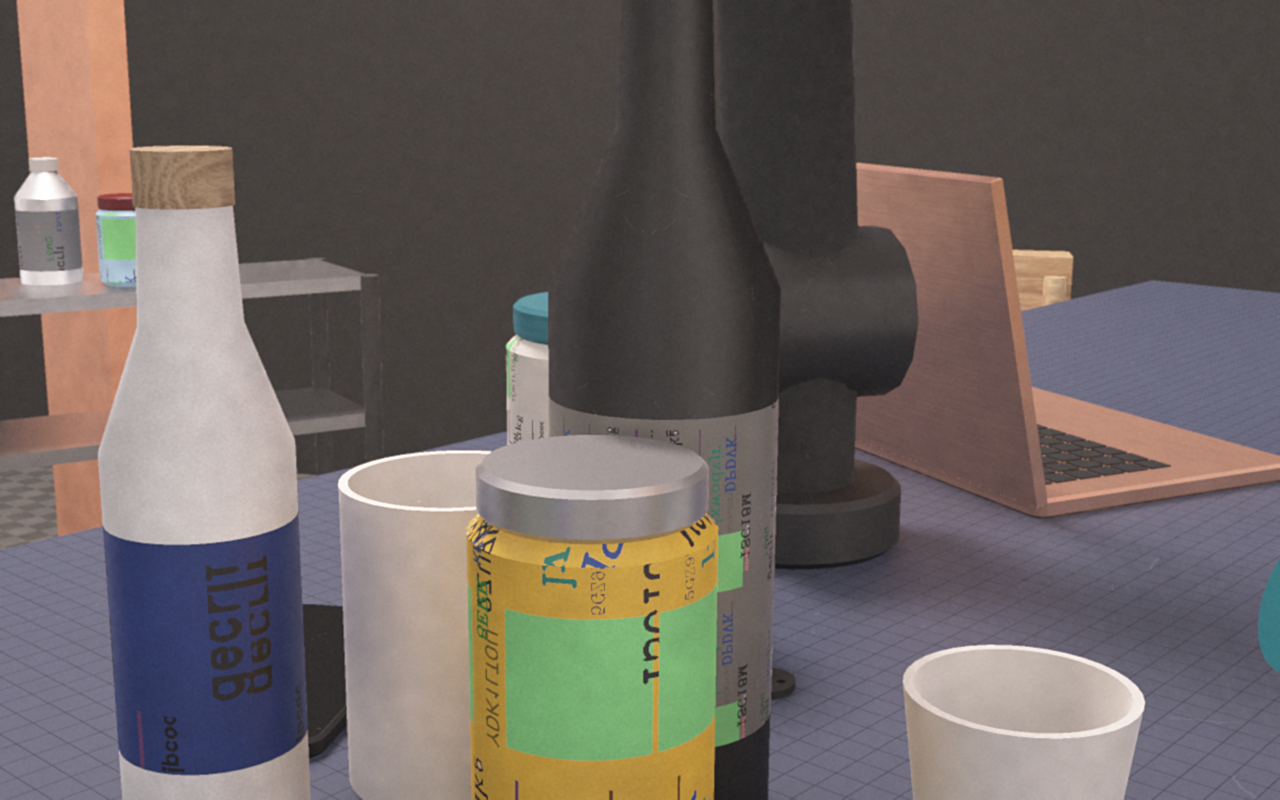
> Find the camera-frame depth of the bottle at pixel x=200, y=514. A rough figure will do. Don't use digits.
eighteen inches
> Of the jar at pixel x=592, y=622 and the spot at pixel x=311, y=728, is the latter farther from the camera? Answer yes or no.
yes
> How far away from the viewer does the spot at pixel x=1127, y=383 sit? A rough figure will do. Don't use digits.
fifty inches
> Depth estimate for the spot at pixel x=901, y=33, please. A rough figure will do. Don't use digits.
one hundred forty inches
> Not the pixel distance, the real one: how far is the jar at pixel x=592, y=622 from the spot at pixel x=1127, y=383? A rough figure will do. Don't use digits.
thirty-eight inches
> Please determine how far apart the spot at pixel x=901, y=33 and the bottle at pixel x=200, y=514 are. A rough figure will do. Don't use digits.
one hundred thirty inches
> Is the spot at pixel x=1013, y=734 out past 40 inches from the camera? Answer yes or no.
no
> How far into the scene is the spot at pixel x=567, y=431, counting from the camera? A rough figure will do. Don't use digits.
nineteen inches
